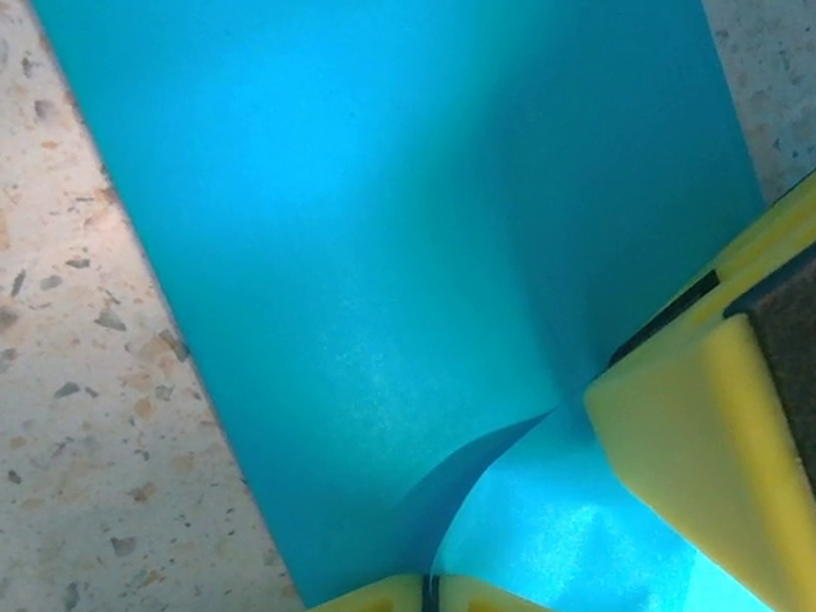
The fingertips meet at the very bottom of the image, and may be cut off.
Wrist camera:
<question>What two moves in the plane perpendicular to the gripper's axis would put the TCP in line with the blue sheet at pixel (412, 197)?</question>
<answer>Shift 0.1 in left and 2.1 in up.</answer>
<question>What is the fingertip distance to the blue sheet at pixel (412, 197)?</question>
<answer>It's 2.3 in.</answer>
